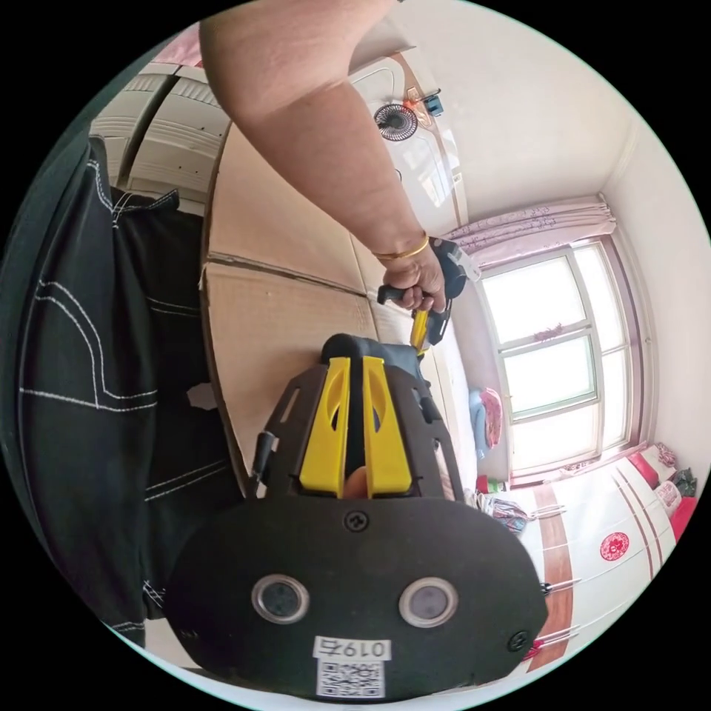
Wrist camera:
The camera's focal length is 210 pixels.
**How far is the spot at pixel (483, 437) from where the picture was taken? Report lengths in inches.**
93.2 inches

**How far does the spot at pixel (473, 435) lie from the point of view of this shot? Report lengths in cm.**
240.1 centimeters

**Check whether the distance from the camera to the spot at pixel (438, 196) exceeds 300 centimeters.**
no

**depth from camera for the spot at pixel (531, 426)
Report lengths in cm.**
265.3 centimeters

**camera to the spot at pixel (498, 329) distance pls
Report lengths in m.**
2.991 meters

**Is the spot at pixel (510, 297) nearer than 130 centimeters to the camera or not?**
no

